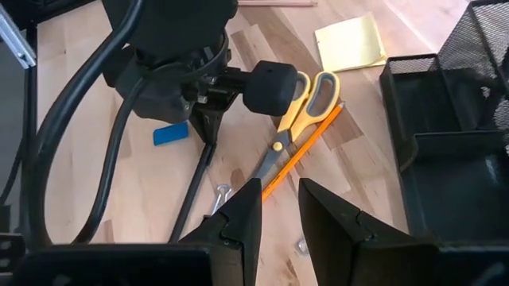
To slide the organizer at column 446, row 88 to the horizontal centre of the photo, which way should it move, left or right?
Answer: left
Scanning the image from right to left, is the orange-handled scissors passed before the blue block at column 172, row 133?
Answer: yes
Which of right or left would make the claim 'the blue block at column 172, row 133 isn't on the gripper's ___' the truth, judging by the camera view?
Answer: right
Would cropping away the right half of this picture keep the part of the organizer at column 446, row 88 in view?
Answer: no
